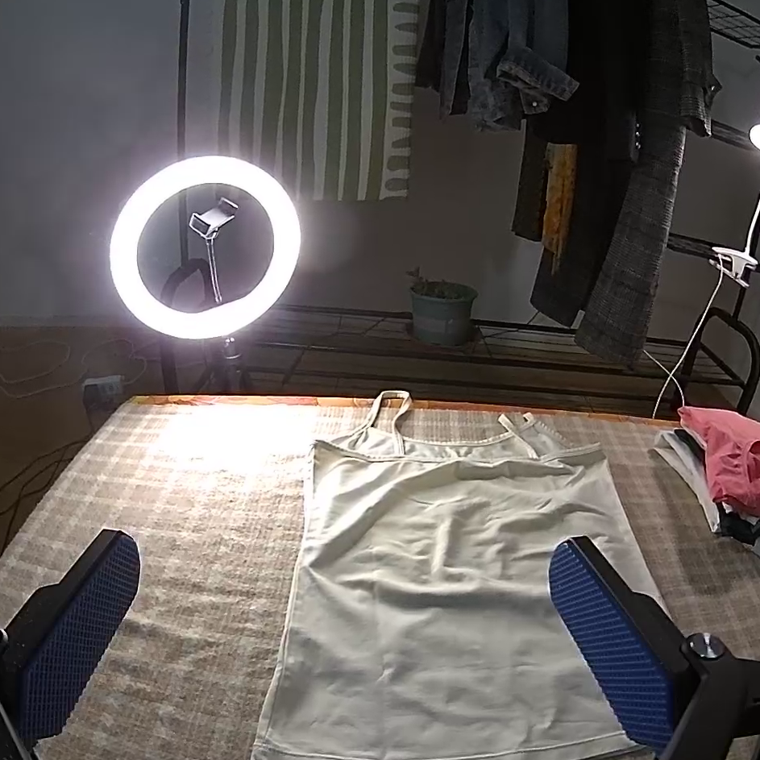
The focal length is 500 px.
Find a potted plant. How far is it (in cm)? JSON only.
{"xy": [442, 303], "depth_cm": 103.4}
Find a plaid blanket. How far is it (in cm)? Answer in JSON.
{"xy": [214, 489], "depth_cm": 54.6}
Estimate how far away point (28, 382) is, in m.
1.43
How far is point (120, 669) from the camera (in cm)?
33.9
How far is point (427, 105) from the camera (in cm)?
129.8
